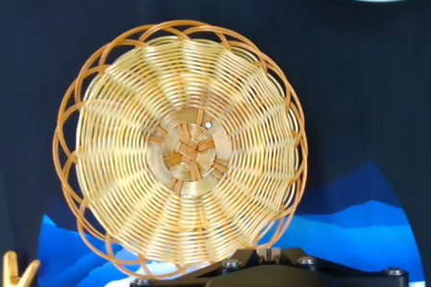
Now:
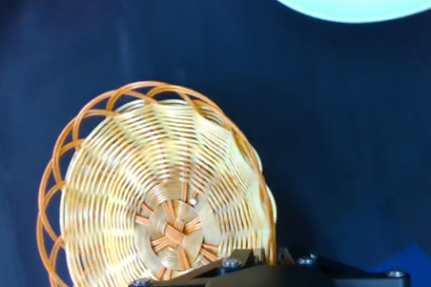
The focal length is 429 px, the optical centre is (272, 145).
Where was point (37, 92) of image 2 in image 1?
[35, 7]
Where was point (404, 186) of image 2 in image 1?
[369, 118]
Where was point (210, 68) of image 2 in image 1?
[225, 12]
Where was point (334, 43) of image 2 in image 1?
[331, 9]
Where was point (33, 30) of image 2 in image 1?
out of view
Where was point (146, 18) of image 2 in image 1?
out of view
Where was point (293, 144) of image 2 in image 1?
[289, 81]
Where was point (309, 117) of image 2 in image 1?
[305, 62]
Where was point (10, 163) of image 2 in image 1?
out of view
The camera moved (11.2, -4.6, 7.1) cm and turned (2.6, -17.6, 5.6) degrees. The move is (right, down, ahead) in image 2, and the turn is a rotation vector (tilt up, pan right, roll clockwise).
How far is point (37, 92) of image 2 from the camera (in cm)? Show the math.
Same point in image 1: (35, 7)
Lens distortion: small
With the camera's turn undone = (35, 7) rotated by (-2.6, 17.6, -5.6) degrees = (178, 57)
Disparity in x = 178 - 37 = 141 px
Pixels from centre = 178 - 272 = -94 px
Depth = (focal length × move right - pixels from centre × move ahead) / disparity = (429 × 11.2 - (-94) × 7.1) / 141 = (4804.8 - (-667.4)) / 141 = 5472.2 / 141 = 38.8 cm
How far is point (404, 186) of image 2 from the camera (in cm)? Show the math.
Same point in image 1: (369, 118)
Lens distortion: small
With the camera's turn undone = (369, 118) rotated by (-2.6, 17.6, -5.6) degrees = (520, 118)
Disparity in x = 520 - 404 = 116 px
Pixels from centre = 520 - 272 = 248 px
Depth = (focal length × move right - pixels from centre × move ahead) / disparity = (429 × 11.2 - 248 × 7.1) / 116 = (4804.8 - 1760.8) / 116 = 3044 / 116 = 26.2 cm
